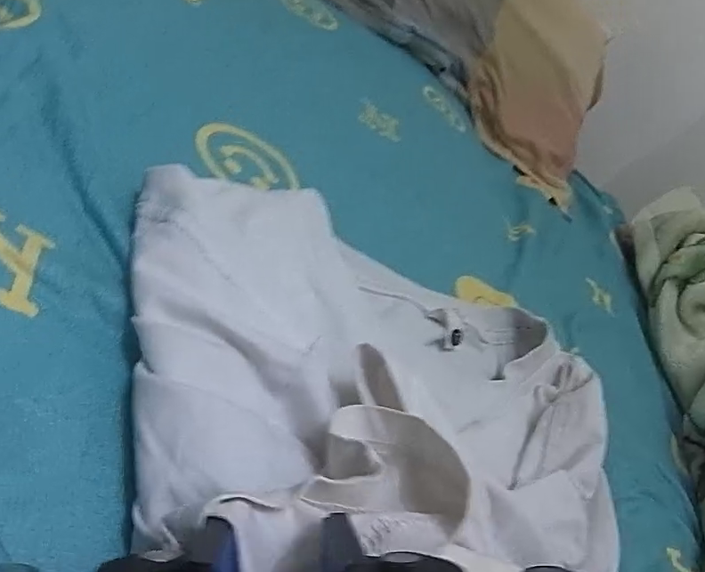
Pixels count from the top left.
How far would I have to move to get from the point at (478,362) to the point at (309,267) in a straight line, in m?
0.14 metres

Of the point at (116,319) and the point at (309,267), which lies nearer to the camera?
the point at (116,319)

From the camera's point of view, how much farther is the point at (478,362) than the point at (267,409), in m?
0.16 metres

Estimate the distance from the camera to the point at (182,490). Answer in m.
0.20 metres

The point at (402,38) is how far from the camera, in m?
0.79 metres

How far does the camera sit from the point at (142,494), in m?
0.20 metres

